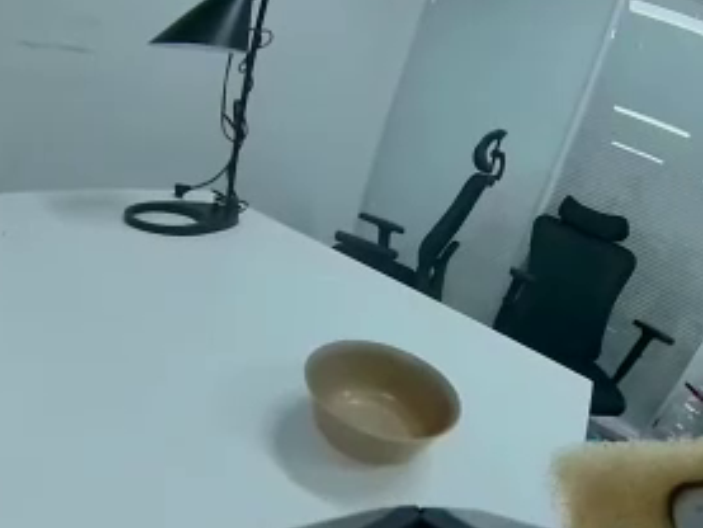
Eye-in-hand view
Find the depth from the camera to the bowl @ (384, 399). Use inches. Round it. Looks like 12 inches.
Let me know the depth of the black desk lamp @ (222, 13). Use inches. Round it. Estimated at 17 inches.
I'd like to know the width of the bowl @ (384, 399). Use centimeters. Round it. 11 centimeters
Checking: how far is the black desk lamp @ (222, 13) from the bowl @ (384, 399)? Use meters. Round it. Estimated: 0.59 meters.
